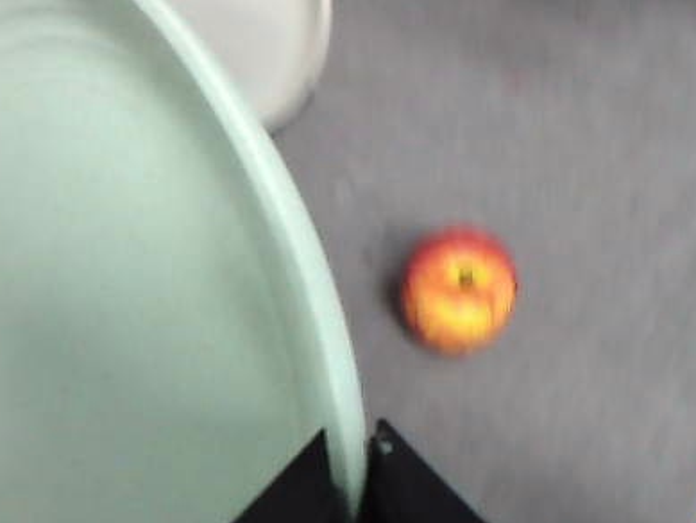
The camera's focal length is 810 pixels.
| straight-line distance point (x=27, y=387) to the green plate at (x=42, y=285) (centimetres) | 2.8 |
